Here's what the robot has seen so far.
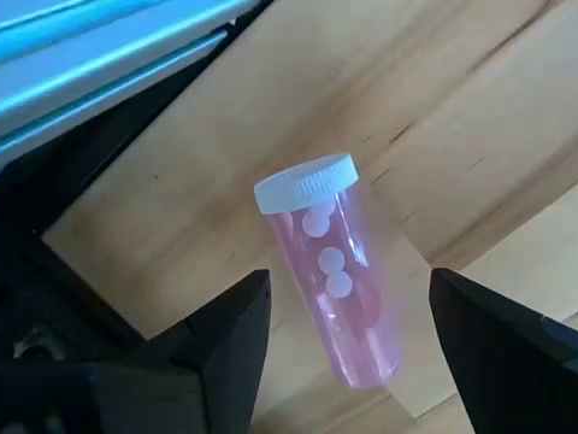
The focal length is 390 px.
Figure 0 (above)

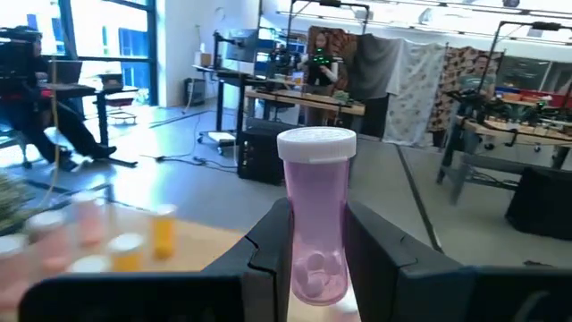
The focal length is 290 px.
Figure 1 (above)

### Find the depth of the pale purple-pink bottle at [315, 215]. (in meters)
It's about 0.10 m away.

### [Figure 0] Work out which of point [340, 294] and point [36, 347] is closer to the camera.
Point [340, 294] is nearer the lens.

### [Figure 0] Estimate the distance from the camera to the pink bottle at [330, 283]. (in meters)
It's about 0.12 m away.

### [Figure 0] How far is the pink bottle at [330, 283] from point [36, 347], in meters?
Best guess: 0.11 m.

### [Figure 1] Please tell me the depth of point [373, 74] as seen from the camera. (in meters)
It's about 4.62 m away.

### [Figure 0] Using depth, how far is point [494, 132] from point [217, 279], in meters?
Best guess: 0.10 m.

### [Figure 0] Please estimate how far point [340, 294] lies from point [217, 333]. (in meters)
I get 0.06 m.

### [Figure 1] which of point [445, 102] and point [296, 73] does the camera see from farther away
Point [445, 102] lies farther out.

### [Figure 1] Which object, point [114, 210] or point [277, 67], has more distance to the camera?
Farther: point [277, 67]

